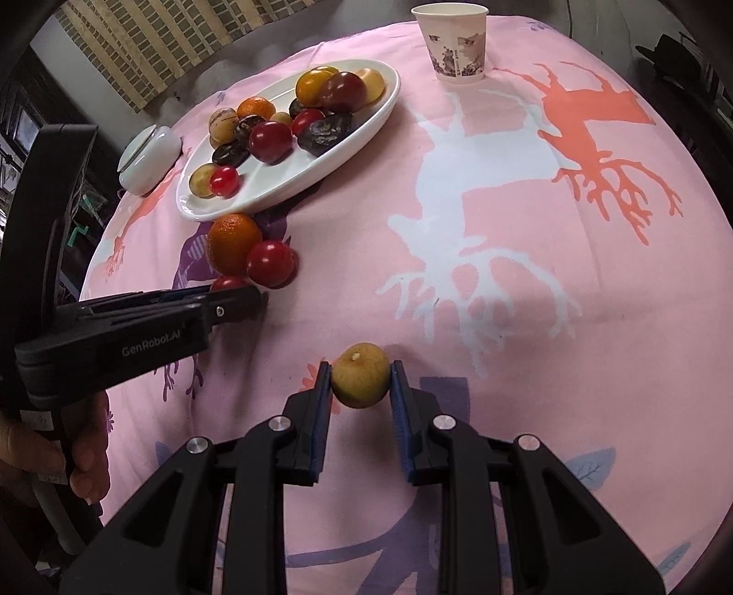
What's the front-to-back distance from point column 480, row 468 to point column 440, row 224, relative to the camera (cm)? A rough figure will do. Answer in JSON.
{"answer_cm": 10}
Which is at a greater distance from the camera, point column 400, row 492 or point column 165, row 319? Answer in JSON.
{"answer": "point column 400, row 492"}
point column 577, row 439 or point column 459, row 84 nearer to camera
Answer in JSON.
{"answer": "point column 577, row 439"}
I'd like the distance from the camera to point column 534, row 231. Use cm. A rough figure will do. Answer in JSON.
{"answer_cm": 13}
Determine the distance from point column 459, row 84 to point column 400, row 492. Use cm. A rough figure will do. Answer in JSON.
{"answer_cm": 32}
